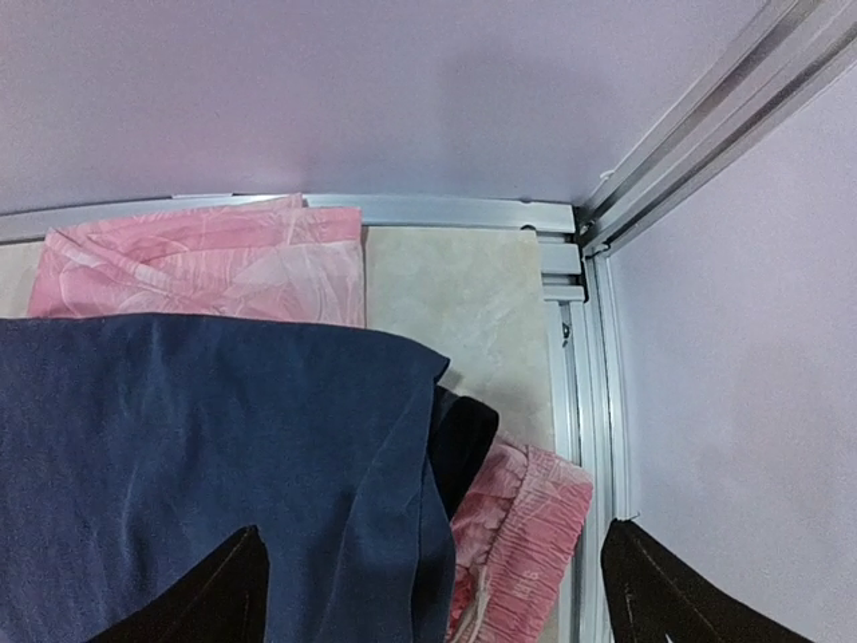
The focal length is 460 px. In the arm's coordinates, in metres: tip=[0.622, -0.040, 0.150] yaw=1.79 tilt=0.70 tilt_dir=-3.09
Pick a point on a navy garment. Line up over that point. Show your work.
Navy garment: pixel (158, 434)
Spot straight below the gripper: (410, 512)
Offset right in the image ≈ -0.106 m
Offset up in the image ≈ 0.025 m
Image right, in the arm's axes = (cos(yaw), sin(yaw)) = (cos(1.79), sin(1.79)) = (-0.217, 0.976)
Image up, in the arm's axes = (-sin(yaw), cos(yaw)) = (-0.976, -0.217)
Move = offset right × image right + offset up × image up = -0.106 × (-0.217, 0.976) + 0.025 × (-0.976, -0.217) = (-0.001, -0.109) m
Goal = tip + move = (0.622, -0.040) + (-0.001, -0.109) = (0.621, -0.149) m
Distance to move = √((-0.001)² + (-0.109)²) = 0.109 m
Lined up before moving (within 0.02 m)? 0.109 ≥ 0.02, so no
